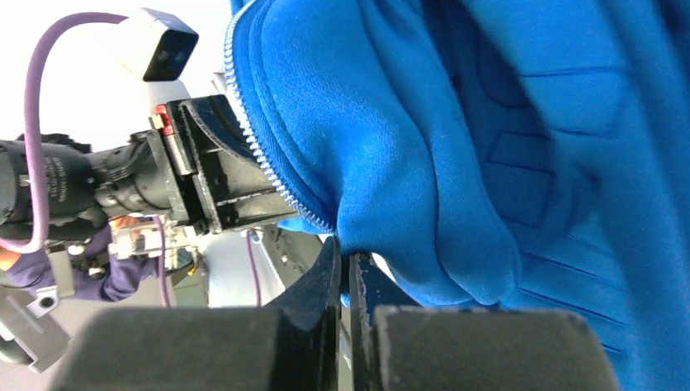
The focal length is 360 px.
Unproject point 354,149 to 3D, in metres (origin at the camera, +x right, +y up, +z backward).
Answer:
(0.003, 0.016, -0.127)

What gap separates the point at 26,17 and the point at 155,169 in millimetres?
489

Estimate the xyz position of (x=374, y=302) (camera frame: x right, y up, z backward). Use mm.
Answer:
(7, -24, -80)

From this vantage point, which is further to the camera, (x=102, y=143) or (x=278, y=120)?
(x=102, y=143)

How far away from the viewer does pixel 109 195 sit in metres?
0.273

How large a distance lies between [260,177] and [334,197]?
0.144 m

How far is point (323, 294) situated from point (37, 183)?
228 millimetres

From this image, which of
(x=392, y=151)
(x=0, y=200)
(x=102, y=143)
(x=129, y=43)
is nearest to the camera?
(x=392, y=151)

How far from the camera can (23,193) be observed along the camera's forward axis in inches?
8.57

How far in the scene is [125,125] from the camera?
684 millimetres

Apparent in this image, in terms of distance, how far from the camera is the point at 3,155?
0.212 m

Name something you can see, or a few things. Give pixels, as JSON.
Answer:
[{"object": "zipper teeth", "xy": [259, 154]}]

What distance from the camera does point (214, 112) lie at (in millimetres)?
268

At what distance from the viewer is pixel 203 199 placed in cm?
26.5

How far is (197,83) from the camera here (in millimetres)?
703

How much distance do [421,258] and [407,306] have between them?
1.78 inches

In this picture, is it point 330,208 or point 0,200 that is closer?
point 330,208

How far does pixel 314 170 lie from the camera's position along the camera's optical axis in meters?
0.134
